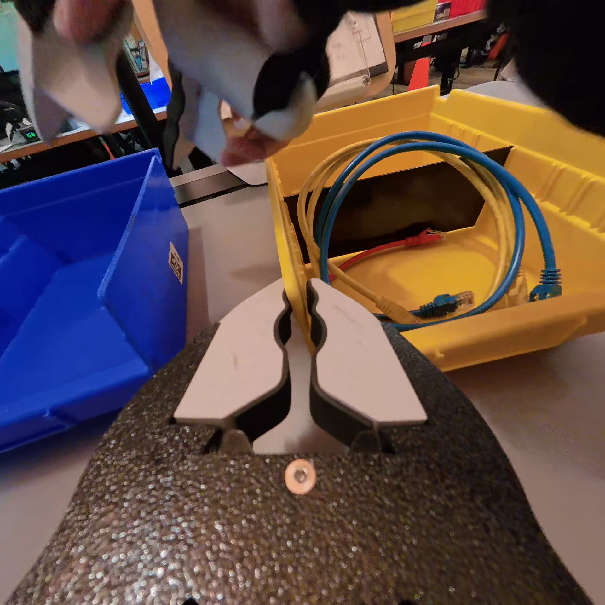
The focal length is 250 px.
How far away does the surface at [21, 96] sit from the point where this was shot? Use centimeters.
192.6
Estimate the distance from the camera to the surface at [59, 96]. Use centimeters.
12.6
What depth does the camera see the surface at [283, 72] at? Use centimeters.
11.4
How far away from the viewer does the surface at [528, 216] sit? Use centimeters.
20.6
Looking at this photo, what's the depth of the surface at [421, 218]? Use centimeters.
24.2
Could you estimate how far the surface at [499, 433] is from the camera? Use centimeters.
14.5
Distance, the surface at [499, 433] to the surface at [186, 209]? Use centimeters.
47.9
